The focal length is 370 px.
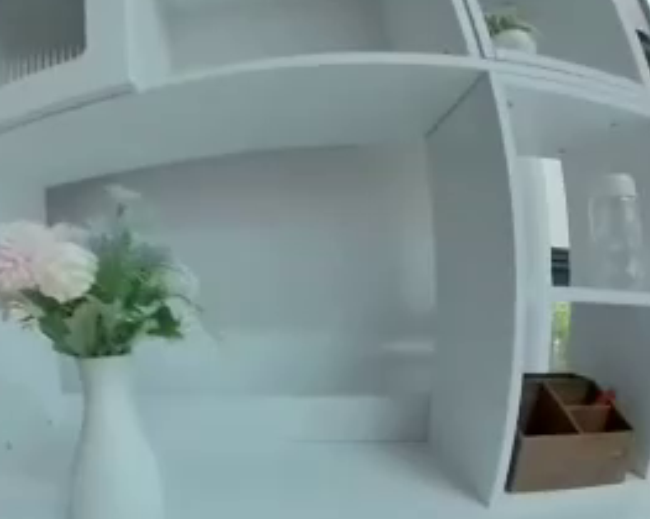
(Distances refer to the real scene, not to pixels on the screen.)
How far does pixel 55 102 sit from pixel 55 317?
0.292 metres

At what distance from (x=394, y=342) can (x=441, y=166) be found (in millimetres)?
304

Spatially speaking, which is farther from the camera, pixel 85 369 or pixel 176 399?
pixel 176 399

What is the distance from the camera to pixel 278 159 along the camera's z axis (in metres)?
0.703

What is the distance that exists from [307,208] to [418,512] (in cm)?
50.6

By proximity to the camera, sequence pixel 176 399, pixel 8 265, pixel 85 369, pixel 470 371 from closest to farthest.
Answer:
1. pixel 8 265
2. pixel 85 369
3. pixel 470 371
4. pixel 176 399

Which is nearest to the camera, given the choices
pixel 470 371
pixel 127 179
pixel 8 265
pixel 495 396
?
pixel 8 265

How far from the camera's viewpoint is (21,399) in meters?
0.435

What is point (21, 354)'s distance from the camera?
458mm

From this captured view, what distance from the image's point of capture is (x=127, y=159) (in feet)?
1.943

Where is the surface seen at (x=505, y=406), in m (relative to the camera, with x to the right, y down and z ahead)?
(0.217, 0.152, 0.430)

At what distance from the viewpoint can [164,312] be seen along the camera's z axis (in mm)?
258

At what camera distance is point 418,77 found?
48.6 centimetres

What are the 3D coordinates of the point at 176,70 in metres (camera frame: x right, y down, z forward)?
(-0.244, -0.369, 0.672)

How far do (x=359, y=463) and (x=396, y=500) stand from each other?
11.3cm

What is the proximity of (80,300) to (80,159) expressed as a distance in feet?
1.339

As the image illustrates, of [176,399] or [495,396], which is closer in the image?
[495,396]

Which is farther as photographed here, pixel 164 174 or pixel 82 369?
pixel 164 174

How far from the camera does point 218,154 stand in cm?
65.7

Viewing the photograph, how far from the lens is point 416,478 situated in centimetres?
49.1

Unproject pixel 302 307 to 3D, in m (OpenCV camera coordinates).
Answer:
(-0.038, 0.085, 0.696)

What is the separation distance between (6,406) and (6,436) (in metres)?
0.050

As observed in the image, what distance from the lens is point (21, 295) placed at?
212 mm
